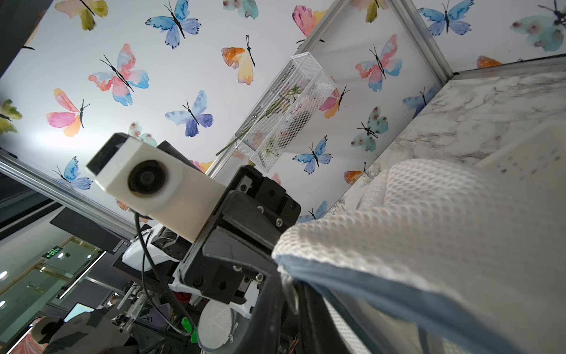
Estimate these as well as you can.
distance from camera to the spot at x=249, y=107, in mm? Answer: roughly 627mm
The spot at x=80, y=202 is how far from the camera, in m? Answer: roughly 0.609m
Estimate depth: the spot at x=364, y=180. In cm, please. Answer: roughly 63.9cm
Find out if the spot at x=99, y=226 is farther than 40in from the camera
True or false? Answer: false
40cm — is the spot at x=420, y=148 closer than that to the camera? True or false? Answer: false
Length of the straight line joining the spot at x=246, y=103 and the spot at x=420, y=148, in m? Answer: roughly 0.515m
